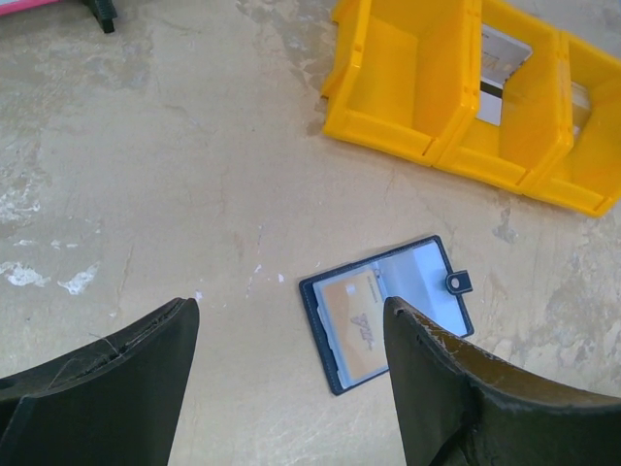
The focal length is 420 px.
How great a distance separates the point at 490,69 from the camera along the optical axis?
486mm

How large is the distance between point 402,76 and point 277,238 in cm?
23.5

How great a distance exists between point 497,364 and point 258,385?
283 millimetres

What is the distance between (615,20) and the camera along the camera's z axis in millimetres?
644

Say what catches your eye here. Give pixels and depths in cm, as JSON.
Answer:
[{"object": "open navy card holder", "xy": [349, 325], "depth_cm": 36.9}]

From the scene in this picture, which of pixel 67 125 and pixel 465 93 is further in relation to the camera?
pixel 465 93

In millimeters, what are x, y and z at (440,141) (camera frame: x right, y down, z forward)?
(123, -87, 396)

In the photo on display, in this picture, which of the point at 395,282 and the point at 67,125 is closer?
the point at 67,125

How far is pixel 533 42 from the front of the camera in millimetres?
461

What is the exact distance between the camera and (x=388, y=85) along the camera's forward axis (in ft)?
1.47

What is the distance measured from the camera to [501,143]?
48.7 centimetres

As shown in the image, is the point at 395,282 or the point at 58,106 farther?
the point at 395,282

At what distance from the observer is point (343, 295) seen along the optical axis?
1.227 ft

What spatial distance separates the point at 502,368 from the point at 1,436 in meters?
0.09

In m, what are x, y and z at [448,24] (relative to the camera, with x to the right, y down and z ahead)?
(0.140, -0.211, 0.421)

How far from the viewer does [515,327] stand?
0.45m

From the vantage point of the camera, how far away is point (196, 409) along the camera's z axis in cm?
31.9

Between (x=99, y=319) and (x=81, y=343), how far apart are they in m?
0.02
